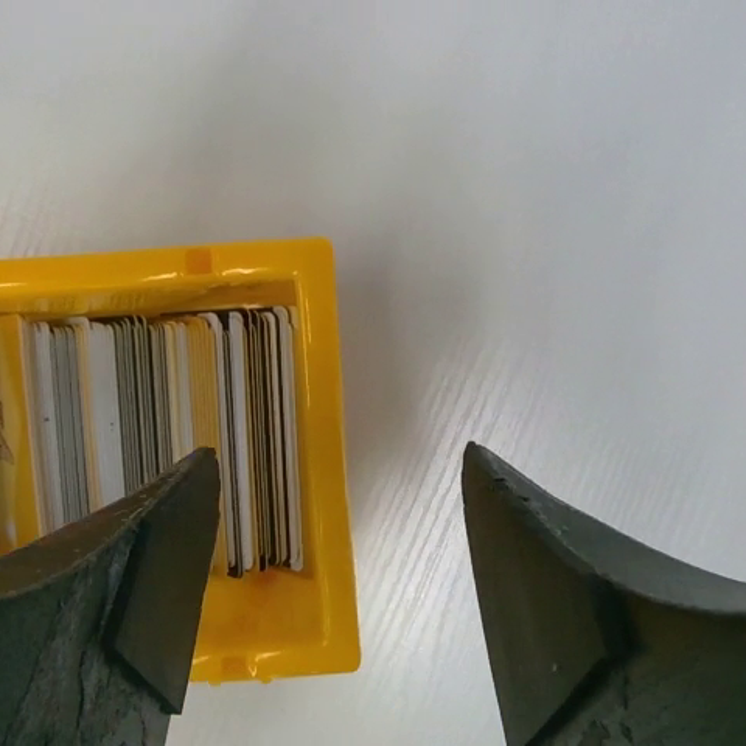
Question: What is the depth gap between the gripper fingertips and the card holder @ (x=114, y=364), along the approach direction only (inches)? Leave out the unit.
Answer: 2.1

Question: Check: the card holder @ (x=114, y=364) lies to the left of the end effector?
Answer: Yes.

